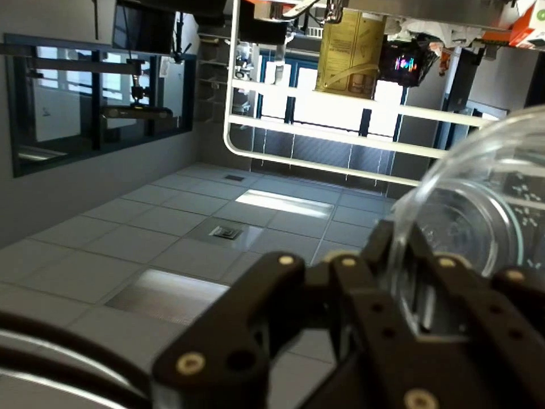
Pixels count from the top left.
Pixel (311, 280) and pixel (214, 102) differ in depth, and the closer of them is pixel (311, 280).
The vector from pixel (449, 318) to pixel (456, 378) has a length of 0.9 inches.
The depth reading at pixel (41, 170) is 170.8 inches.
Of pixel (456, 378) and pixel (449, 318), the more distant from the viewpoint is pixel (449, 318).
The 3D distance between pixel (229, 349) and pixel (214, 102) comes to 282.3 inches.
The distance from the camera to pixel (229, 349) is 3.7 inches.
